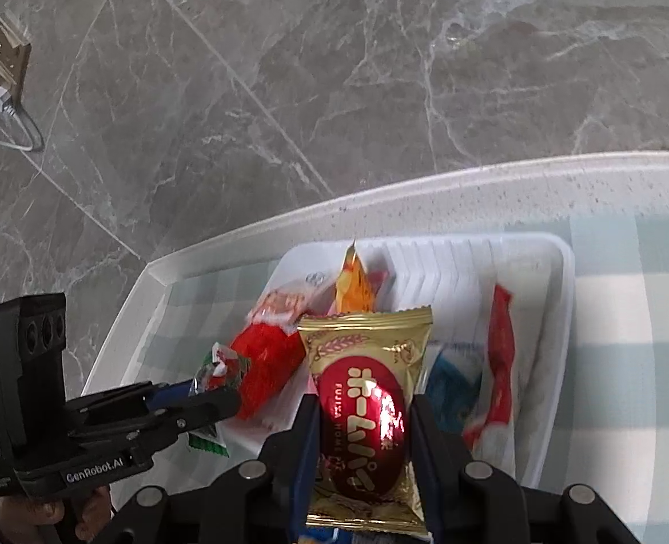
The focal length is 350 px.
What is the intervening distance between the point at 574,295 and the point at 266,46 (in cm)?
27.6

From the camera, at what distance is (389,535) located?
148 mm

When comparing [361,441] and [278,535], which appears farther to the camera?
[361,441]

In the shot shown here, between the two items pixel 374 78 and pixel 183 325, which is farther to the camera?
pixel 183 325

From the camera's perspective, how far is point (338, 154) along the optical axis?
28.0cm

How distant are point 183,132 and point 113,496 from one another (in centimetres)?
47.0

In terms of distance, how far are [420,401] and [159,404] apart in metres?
0.177

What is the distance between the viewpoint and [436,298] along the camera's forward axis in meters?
0.260

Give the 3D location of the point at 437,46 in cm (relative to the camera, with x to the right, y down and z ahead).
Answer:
(5.9, -14.2, 17.7)

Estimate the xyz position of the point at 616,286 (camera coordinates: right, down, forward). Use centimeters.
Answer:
(18.7, 0.4, 17.8)

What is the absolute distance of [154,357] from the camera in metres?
0.484

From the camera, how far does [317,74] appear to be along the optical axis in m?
0.222

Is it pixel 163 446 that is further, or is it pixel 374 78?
pixel 374 78

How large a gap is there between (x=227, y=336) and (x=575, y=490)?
15.13 inches

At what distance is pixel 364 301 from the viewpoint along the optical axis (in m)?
0.232

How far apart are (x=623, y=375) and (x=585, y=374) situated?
0.99 inches

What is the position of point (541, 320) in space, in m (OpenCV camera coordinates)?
(0.126, 0.027, 0.184)

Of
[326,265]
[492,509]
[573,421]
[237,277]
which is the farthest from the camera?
[237,277]

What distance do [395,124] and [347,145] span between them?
4.6cm

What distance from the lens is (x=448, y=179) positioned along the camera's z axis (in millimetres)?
255

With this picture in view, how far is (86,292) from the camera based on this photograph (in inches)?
20.08

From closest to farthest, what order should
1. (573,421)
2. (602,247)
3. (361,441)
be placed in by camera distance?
(361,441) → (573,421) → (602,247)

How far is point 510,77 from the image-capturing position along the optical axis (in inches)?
6.84
